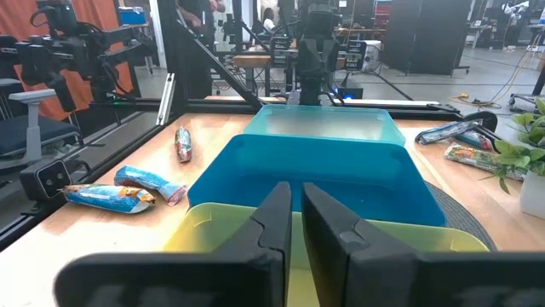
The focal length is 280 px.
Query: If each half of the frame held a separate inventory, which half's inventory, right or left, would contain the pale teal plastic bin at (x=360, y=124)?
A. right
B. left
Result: A.
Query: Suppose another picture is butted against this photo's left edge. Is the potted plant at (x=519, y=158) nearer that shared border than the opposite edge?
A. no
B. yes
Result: A.
